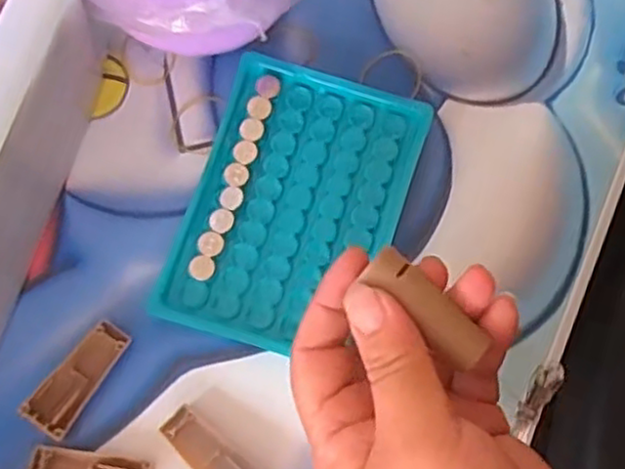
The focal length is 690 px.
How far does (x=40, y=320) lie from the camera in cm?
30.7

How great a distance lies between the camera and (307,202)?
31.9 centimetres

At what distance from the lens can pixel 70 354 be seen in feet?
0.973

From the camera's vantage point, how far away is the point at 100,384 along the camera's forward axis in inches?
11.65

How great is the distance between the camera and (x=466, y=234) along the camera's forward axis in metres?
0.320

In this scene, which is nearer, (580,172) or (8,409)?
(8,409)

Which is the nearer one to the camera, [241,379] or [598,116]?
[241,379]

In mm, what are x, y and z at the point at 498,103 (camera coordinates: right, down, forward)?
(91, -65, 339)

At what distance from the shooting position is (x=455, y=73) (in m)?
0.344

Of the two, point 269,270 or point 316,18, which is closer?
point 269,270

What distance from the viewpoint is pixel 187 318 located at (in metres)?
0.302

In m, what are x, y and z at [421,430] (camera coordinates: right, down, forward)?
(0.033, 0.059, 0.207)

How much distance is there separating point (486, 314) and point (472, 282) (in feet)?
0.039

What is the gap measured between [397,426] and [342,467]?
0.094 feet

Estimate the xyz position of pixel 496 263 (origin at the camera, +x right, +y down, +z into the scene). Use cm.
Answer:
(8.4, 1.3, 31.4)

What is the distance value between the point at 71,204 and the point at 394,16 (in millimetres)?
185

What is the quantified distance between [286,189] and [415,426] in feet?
0.473

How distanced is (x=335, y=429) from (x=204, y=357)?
0.091m

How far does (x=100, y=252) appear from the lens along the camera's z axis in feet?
1.036

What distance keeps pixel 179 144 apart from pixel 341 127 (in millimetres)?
78

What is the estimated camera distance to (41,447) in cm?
28.7
